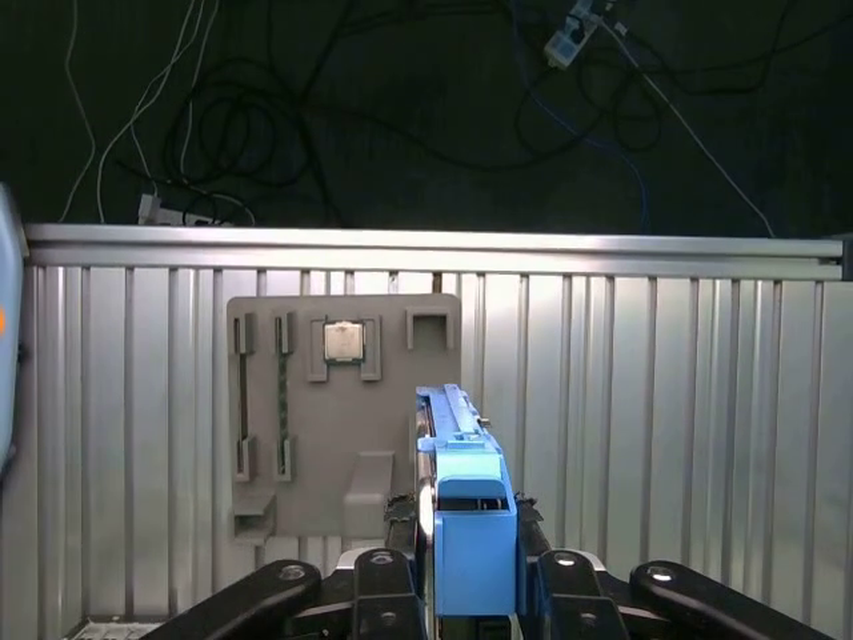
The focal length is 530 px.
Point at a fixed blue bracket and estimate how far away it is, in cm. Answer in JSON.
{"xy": [475, 559], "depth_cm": 12.9}
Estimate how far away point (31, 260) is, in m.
0.47
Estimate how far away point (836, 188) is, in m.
1.31
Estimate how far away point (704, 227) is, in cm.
130.9
